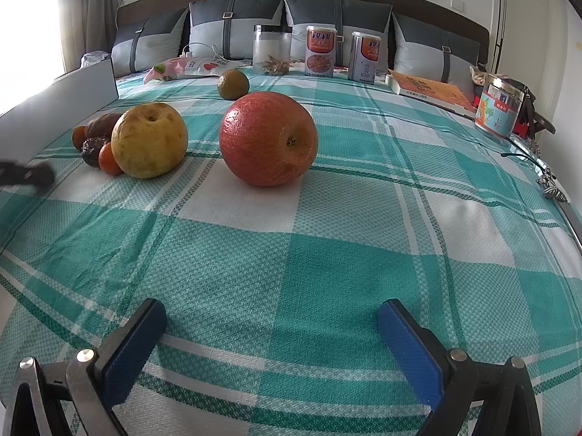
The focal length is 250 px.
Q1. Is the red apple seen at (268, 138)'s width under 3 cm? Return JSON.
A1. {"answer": false}

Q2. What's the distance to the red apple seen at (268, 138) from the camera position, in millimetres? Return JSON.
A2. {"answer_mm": 141}

